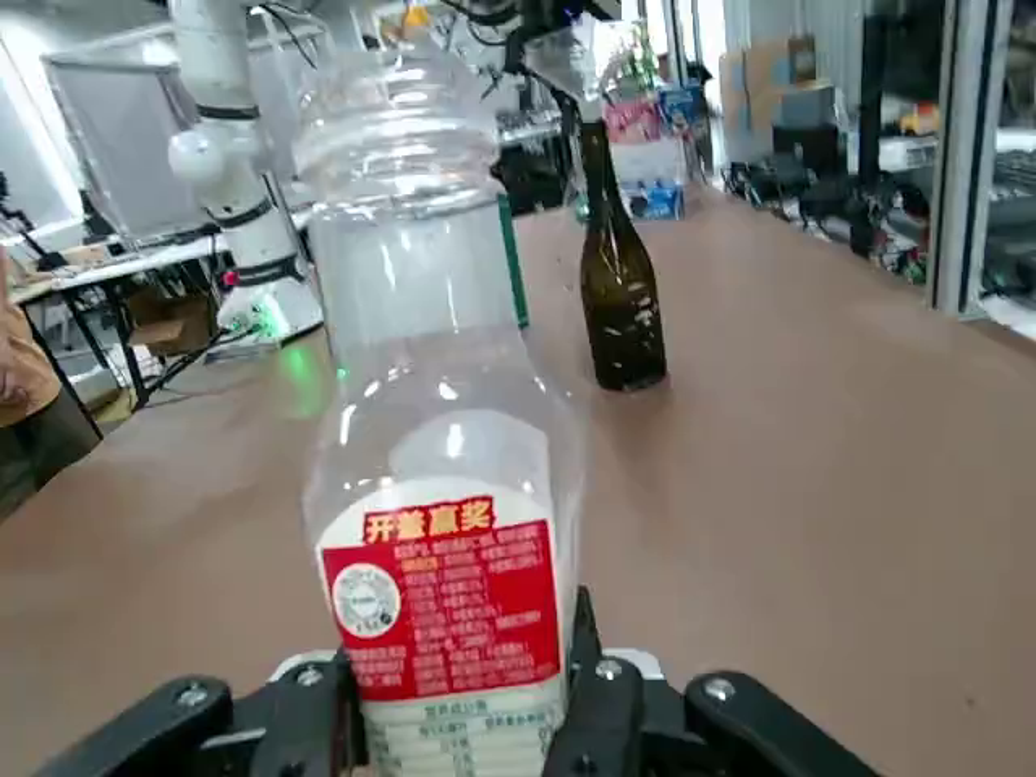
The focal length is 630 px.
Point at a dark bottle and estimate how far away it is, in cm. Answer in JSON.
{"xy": [617, 274], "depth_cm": 67.8}
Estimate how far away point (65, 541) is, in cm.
69.6
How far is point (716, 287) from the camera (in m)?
0.972
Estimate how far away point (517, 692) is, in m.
0.112
